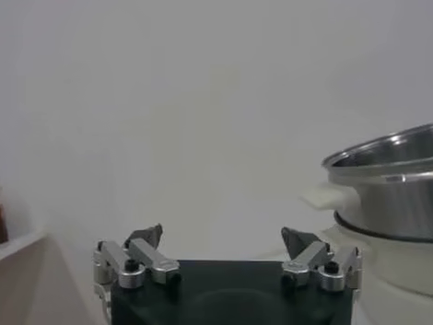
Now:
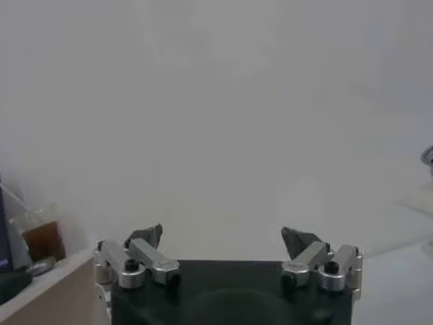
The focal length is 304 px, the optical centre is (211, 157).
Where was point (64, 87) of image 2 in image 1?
[15, 72]
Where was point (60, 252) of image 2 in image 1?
[2, 234]
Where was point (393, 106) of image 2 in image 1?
[322, 115]
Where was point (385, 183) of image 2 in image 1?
[311, 183]
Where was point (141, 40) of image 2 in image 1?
[96, 33]
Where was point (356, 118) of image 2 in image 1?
[289, 123]
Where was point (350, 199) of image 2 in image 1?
[280, 195]
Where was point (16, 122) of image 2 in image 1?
out of view
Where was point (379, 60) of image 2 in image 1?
[312, 73]
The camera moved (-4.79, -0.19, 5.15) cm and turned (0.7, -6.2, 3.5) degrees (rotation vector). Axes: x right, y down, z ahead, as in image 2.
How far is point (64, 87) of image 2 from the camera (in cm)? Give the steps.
Same point in image 1: (15, 72)
Lens distortion: small
Without the rotation = (15, 72) rotated by (-0.7, 6.2, -3.5) degrees = (55, 91)
Shift in x = 55 − 64 = -9 px, too small to triangulate
Estimated depth ≈ 69.4 cm
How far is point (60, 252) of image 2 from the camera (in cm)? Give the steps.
Same point in image 1: (2, 234)
Lens distortion: small
Without the rotation = (2, 234) rotated by (-0.7, 6.2, -3.5) degrees = (51, 244)
Shift in x = 51 − 60 = -9 px, too small to triangulate
Estimated depth ≈ 66.6 cm
